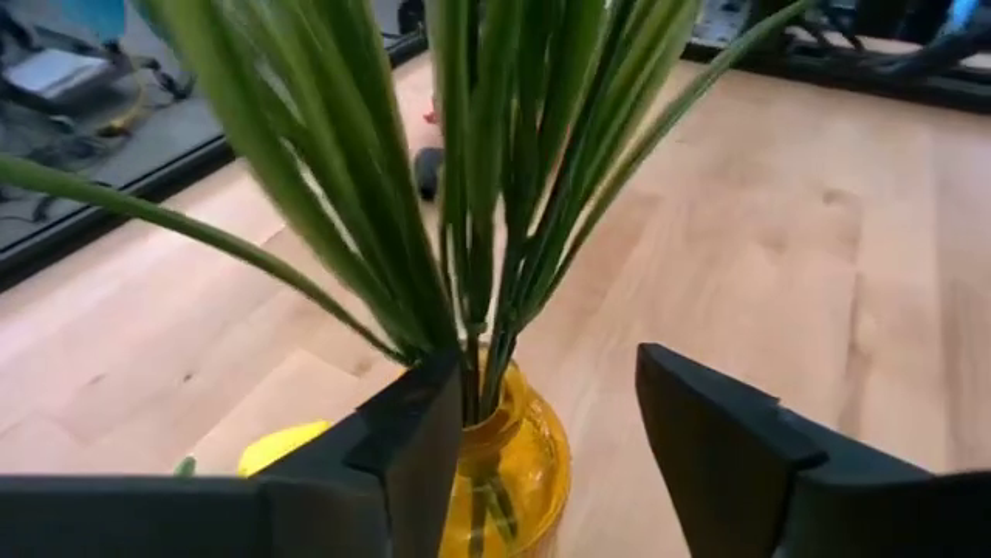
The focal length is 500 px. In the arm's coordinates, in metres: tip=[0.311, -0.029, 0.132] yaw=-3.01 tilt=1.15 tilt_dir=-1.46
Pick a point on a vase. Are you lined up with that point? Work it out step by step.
Vase: pixel (511, 489)
Spot straight below the gripper: (532, 453)
Gap right in the picture ≈ -0.006 m
Gap up in the picture ≈ -0.006 m
Picture right, in the arm's axes = (cos(yaw), sin(yaw)) = (cos(-3.01), sin(-3.01)) = (-0.991, -0.131)
Picture up, in the arm's axes = (-sin(yaw), cos(yaw)) = (0.131, -0.991)
Move = gap right × picture right + gap up × picture up = -0.006 × (-0.991, -0.131) + (-0.006) × (0.131, -0.991) = (0.005, 0.007) m
Goal = tip + move = (0.311, -0.029) + (0.005, 0.007) = (0.316, -0.022) m
Length of the move = √(0.005² + 0.007²) = 0.009 m
Lined up (within 0.02 m)? 0.009 < 0.02, so yes
